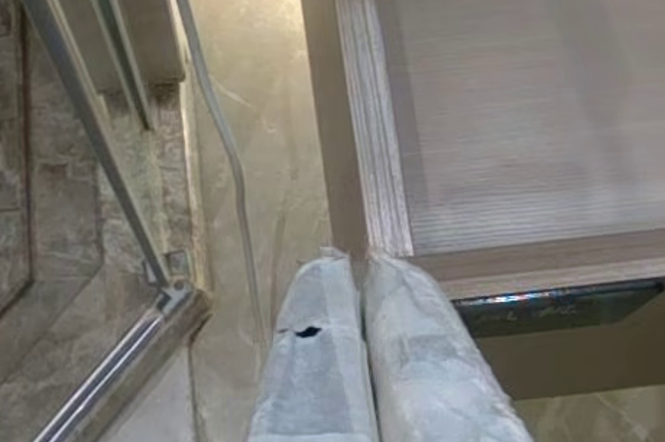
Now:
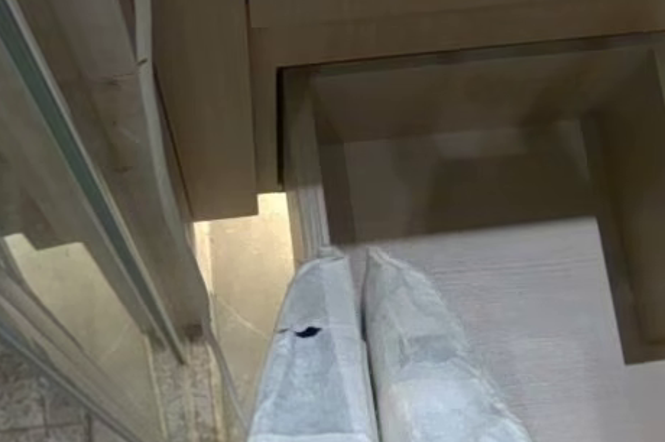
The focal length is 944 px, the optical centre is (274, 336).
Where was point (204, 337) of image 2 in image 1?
[177, 99]
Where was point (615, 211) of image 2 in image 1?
out of view
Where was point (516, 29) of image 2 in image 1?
out of view
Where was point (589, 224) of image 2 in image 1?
out of view
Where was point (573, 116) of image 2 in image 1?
out of view
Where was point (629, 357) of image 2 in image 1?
out of view
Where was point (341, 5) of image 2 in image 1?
out of view
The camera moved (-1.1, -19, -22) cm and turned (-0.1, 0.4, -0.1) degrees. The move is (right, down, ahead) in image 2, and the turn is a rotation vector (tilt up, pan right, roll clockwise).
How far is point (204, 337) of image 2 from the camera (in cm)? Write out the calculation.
Match in image 1: (177, 99)
Lens distortion: small
With the camera's turn undone = (177, 99) rotated by (0.1, -0.4, 0.1) degrees = (171, 97)
Shift in y = 97 - 337 = -240 px
Pixels from centre = 97 - 336 = -239 px
Depth = (focal length * move down - pixels from centre * move ahead) / shift = (944 * (-19) - (-239) * (-22)) / (-240) = (-17936 - 5258) / (-240) = -23194 / (-240) = 96.6 cm
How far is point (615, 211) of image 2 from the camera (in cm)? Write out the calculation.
Match in image 1: out of view, so can't triangulate
Depth: about 74.9 cm
